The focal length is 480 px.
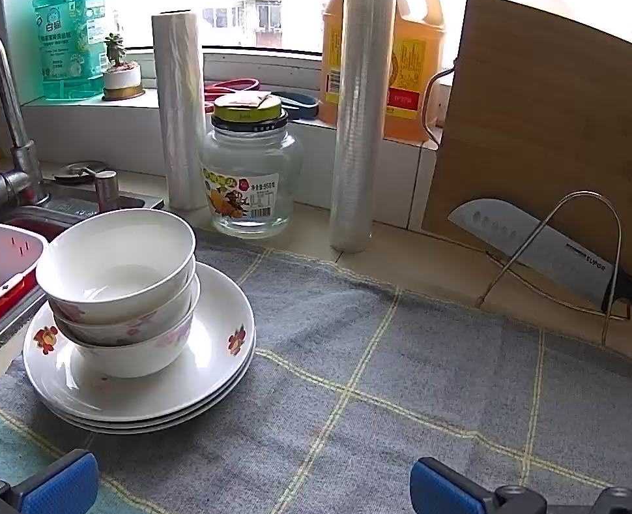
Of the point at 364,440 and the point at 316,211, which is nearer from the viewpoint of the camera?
the point at 364,440

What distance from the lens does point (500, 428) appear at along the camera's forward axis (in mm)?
351

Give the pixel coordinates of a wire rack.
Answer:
(553,254)

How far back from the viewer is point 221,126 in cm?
50.2

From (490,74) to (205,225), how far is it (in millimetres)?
365

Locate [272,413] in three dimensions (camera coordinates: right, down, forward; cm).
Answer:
(-3.2, 11.6, 34.8)

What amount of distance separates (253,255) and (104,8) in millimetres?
515

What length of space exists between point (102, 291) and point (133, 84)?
47.1 centimetres

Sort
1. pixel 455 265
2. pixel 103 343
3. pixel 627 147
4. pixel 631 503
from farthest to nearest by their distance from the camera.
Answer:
pixel 455 265, pixel 627 147, pixel 103 343, pixel 631 503

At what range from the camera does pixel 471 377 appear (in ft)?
1.29

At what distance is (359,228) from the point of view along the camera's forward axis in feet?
1.75

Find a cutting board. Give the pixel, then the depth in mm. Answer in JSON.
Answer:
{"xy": [592, 159], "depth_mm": 413}

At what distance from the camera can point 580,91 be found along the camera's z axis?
40.3 cm

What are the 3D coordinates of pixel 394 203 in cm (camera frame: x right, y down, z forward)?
(9.6, -6.7, 58.9)

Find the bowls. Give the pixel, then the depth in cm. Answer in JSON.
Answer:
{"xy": [118, 273], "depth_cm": 35.4}

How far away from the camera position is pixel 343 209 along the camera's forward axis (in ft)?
1.72

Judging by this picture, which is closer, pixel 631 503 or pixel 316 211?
pixel 631 503

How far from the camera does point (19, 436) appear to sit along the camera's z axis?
0.30 m

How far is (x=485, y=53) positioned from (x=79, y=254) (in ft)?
1.34

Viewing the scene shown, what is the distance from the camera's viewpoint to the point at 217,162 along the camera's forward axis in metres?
0.51
